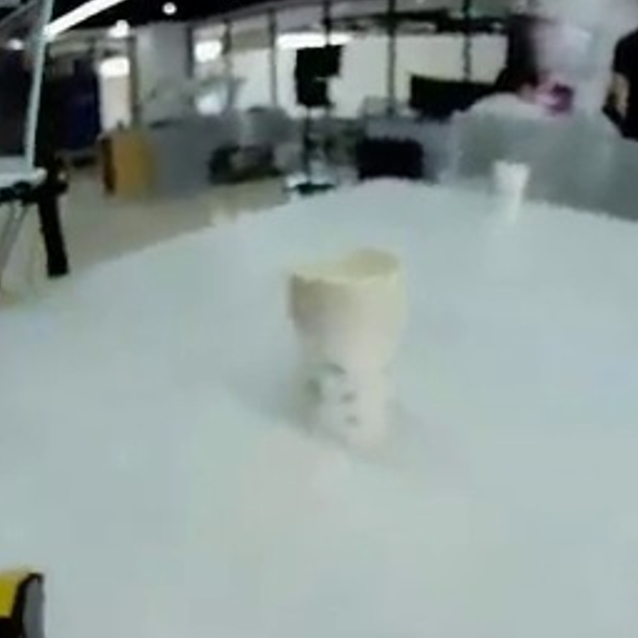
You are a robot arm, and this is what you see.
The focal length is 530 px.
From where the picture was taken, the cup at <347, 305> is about 289 mm away.
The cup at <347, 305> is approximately 58 mm in width.
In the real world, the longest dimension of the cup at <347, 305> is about 119 mm.
